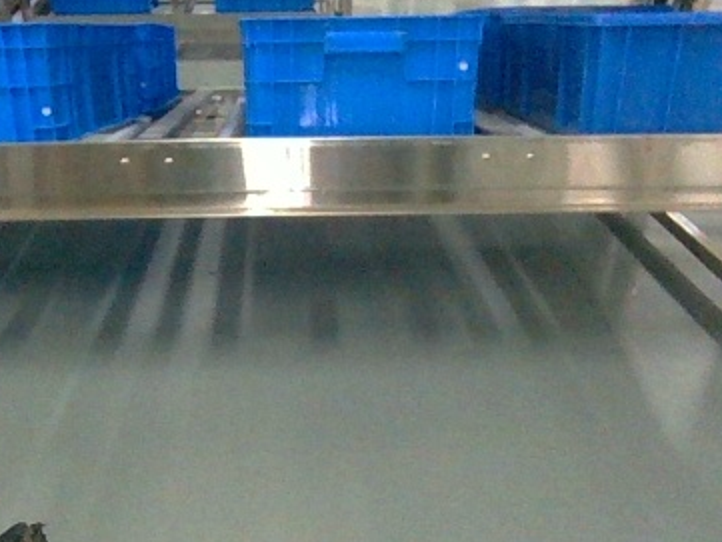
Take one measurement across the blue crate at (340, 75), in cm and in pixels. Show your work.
Physical span ≈ 29.6 cm
Edge pixels: (246, 78), (475, 73)
Span in the image = √((475 - 246)² + (78 - 73)²) = 229 px
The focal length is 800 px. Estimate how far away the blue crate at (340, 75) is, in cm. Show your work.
Distance = focal length × physical span / span in the image = 800 × 29.6 / 229 = 103.4 cm
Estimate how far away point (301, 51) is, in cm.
102.1
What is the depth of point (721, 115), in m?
1.035
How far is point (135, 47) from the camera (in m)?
1.403
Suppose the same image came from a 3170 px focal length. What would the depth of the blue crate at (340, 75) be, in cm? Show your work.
Distance = focal length × physical span / span in the image = 3170 × 29.6 / 229 = 409.7 cm
